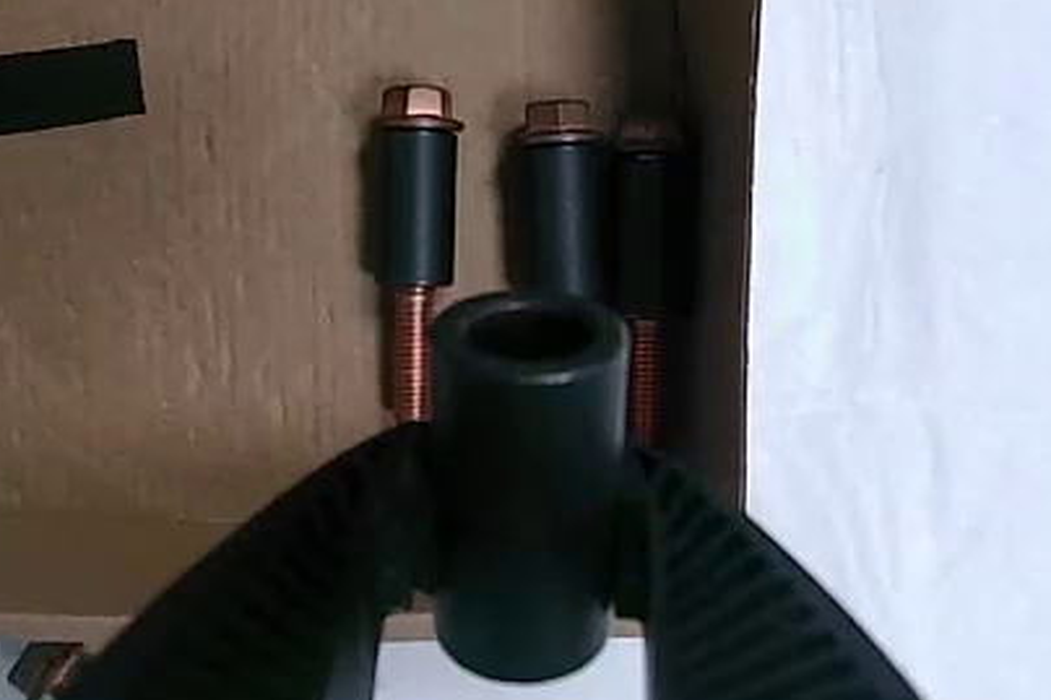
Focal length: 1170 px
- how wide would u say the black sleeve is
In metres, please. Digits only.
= 0.020
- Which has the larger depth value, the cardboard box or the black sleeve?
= cardboard box
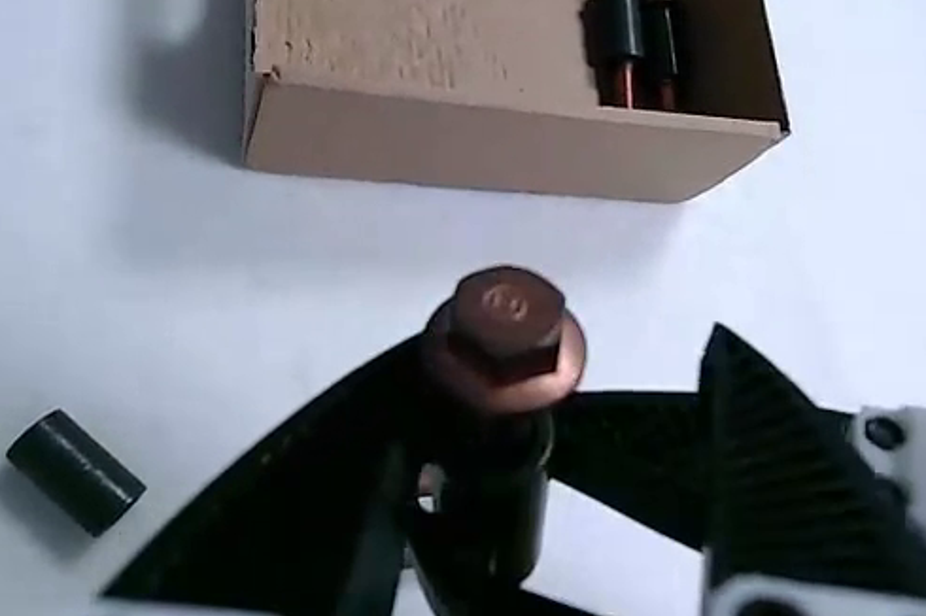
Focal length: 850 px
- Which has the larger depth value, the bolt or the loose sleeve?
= loose sleeve
